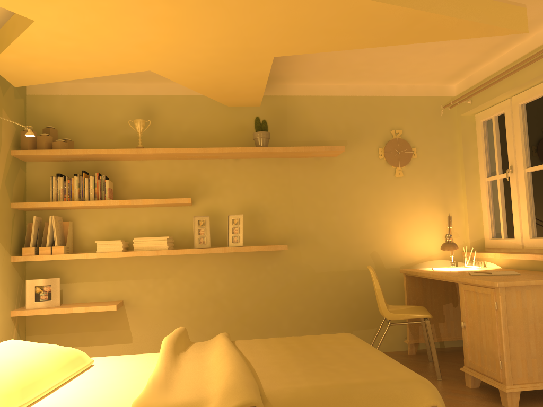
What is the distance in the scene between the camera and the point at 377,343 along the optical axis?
162 inches

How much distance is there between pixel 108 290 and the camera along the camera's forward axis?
12.6 ft

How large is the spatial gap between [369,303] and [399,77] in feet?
6.60

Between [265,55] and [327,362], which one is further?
[265,55]

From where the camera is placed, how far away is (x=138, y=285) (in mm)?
3882

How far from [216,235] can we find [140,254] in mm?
676

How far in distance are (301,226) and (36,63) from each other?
2349mm

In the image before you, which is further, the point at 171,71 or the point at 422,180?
the point at 422,180

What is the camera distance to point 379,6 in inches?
92.0

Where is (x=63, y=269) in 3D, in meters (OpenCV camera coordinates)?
(-1.68, 0.54, 3.81)

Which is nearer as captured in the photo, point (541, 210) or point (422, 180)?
point (541, 210)

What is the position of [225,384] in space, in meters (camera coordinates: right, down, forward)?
(-0.18, 0.70, 1.81)

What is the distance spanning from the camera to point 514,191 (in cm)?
382

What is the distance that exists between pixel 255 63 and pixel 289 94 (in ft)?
3.97

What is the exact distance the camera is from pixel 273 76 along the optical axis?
3986 millimetres

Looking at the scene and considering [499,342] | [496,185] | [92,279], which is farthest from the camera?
[496,185]

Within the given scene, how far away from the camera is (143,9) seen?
89.5 inches

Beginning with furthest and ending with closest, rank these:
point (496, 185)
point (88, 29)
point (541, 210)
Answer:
point (496, 185) > point (541, 210) > point (88, 29)

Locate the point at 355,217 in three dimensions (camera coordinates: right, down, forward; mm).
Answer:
(748, 125, 4186)

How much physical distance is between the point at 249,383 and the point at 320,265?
2.37m

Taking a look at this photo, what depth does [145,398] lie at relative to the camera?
1778mm

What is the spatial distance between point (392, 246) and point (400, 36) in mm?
2053

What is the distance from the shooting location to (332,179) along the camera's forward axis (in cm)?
419
